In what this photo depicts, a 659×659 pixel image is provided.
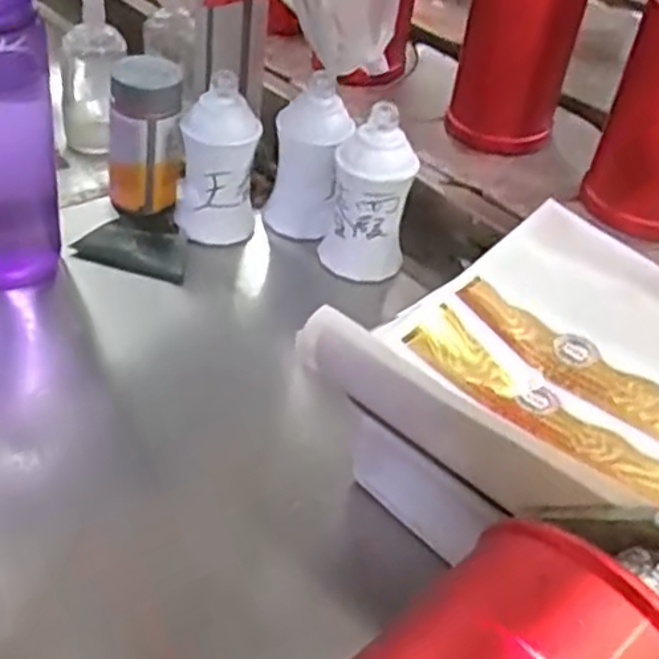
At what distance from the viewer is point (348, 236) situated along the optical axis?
57.4cm

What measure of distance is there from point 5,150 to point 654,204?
1.538 ft

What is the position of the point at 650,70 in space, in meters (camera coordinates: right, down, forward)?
(0.223, -0.181, 0.593)

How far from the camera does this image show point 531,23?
0.628 meters

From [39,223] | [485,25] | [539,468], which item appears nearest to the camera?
[539,468]

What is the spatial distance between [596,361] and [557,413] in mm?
52

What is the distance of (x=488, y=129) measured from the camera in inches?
27.52

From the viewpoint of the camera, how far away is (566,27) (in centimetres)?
64.6

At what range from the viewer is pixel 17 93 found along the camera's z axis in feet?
1.699

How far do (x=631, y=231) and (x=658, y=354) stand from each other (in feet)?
0.601

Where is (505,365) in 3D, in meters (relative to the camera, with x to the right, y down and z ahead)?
(0.093, 0.018, 0.452)

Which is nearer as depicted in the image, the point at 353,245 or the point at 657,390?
the point at 657,390

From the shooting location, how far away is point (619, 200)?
640 millimetres

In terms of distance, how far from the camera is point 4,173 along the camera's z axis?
1.835 ft

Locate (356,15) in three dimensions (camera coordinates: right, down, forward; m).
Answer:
(0.015, -0.185, 0.481)

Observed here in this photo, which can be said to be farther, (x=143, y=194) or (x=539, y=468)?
(x=143, y=194)

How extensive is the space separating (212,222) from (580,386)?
0.922 ft

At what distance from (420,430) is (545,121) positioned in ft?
1.381

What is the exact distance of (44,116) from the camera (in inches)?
20.98

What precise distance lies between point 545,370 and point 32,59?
1.150 feet

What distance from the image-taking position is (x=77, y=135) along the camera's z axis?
0.672 m

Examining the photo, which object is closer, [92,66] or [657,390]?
[657,390]

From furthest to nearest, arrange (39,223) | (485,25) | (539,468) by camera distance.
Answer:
(485,25)
(39,223)
(539,468)
